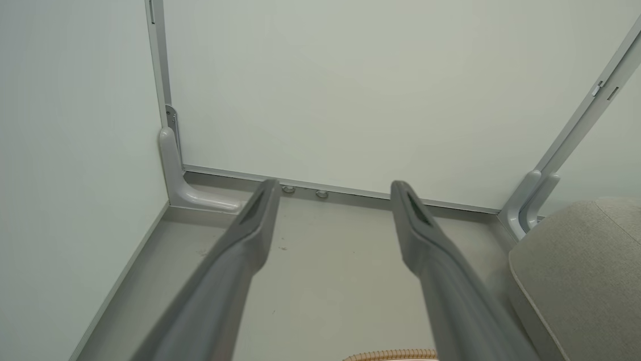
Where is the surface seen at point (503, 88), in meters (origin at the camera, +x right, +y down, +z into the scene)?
(0.424, -0.213, 0.614)

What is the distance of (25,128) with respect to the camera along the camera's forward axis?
0.816 ft

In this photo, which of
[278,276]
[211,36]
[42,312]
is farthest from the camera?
[278,276]

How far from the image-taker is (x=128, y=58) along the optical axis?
0.385 metres

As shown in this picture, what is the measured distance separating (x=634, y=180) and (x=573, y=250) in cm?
61.3

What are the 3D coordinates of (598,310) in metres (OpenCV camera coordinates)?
(0.449, 0.210, 0.416)

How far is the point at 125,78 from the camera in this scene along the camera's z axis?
388mm

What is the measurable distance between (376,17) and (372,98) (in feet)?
0.538

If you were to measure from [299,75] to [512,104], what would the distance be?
0.510 meters

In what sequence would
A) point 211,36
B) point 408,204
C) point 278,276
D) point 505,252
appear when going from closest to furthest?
point 408,204 < point 211,36 < point 278,276 < point 505,252

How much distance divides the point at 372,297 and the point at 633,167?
2.897 ft

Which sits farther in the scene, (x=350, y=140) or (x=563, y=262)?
(x=350, y=140)

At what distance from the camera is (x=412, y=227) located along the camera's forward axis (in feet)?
0.278

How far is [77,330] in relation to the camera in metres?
0.369

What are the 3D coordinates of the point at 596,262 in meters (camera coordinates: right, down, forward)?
(0.463, 0.138, 0.436)

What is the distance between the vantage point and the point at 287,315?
1.815 ft

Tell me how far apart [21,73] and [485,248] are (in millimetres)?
998

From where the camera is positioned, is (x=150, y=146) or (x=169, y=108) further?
(x=169, y=108)

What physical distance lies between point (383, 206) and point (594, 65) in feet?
2.044

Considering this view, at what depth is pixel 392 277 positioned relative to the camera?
67.2 cm

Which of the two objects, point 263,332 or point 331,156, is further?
point 331,156

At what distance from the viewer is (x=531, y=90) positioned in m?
0.617

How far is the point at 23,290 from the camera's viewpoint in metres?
0.274
